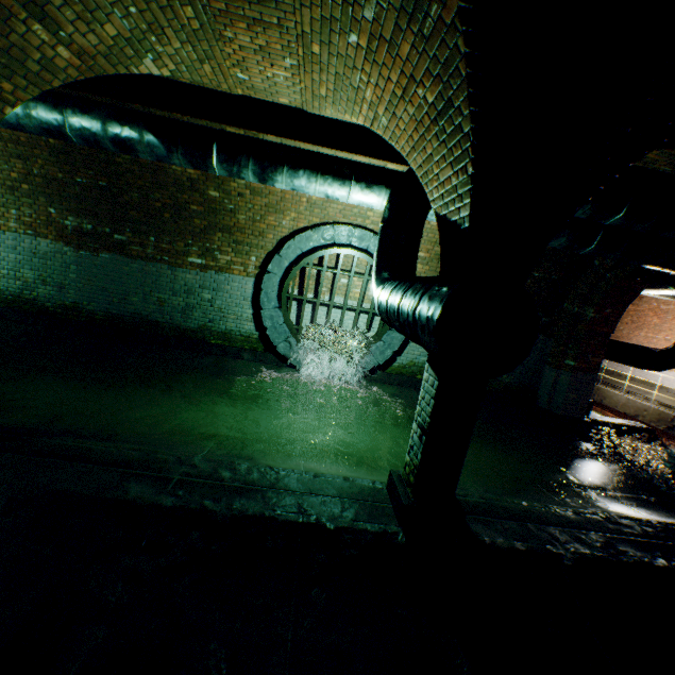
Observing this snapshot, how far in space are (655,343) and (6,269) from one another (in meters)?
23.7

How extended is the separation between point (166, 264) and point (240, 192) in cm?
234

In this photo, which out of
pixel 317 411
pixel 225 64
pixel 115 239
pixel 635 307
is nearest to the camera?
pixel 225 64

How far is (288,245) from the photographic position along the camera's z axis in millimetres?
7273

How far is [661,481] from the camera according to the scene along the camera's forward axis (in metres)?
6.81

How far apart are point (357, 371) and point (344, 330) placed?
102 centimetres

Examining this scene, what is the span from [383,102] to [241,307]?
5.45 meters

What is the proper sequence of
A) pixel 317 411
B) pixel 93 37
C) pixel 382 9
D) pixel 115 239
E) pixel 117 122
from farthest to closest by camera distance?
pixel 115 239 > pixel 317 411 > pixel 117 122 > pixel 93 37 > pixel 382 9

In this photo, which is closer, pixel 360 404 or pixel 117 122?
pixel 117 122

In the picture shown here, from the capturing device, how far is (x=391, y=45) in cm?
265

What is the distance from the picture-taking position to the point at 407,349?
27.1ft

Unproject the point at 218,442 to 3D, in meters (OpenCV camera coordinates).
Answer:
(-1.67, 1.48, 4.77)

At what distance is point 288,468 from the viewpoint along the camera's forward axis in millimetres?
4172

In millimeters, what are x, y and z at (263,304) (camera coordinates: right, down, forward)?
(-1660, -729, 7558)

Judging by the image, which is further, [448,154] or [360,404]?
[360,404]

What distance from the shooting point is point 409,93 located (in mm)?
2896

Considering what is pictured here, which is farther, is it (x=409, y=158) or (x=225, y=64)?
(x=225, y=64)

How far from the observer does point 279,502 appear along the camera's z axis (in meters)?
3.28

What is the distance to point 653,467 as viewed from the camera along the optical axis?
7.57 m

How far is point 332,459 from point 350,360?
3265mm

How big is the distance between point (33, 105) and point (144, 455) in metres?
4.91

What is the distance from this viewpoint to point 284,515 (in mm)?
3118

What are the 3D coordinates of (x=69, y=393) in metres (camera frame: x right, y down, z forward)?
(-4.46, 0.94, 5.65)
